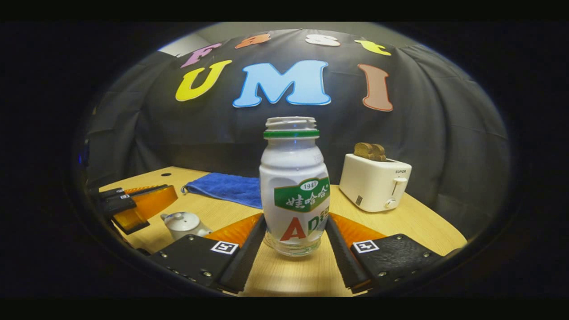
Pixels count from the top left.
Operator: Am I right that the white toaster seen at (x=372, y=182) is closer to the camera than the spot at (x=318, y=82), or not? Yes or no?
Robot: yes
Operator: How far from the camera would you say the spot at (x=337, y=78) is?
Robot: approx. 0.442 m
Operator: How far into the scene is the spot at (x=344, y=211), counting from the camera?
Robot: approx. 0.315 m
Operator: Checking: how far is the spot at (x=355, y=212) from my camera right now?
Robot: approx. 0.303 m
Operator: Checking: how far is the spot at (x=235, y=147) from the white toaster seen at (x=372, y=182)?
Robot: approx. 0.506 m
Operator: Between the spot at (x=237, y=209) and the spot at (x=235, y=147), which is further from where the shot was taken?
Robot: the spot at (x=235, y=147)
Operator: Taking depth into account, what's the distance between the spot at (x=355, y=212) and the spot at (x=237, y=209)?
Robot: approx. 0.280 m
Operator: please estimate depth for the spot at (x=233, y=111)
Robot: approx. 0.543 m
